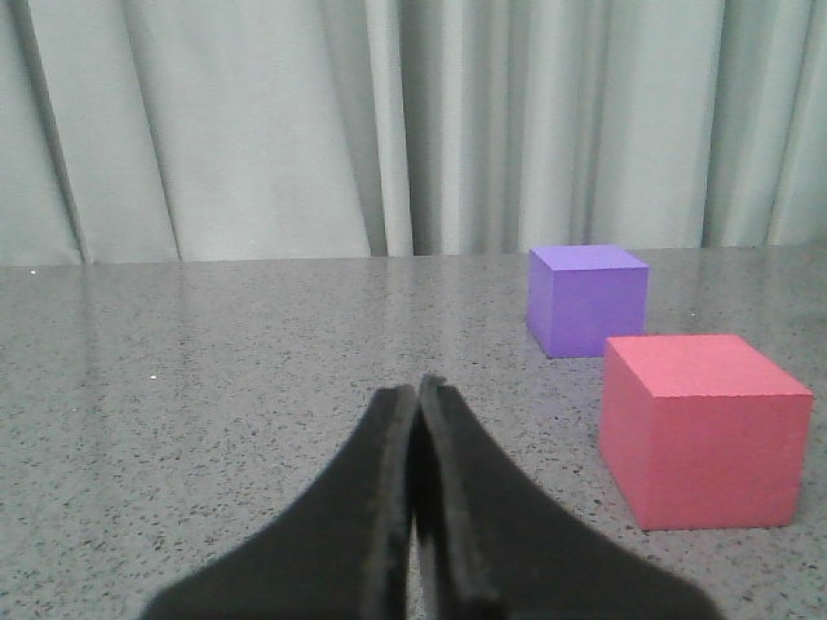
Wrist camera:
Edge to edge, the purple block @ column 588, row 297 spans 8.2 cm.
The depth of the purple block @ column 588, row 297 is 39.9 cm.
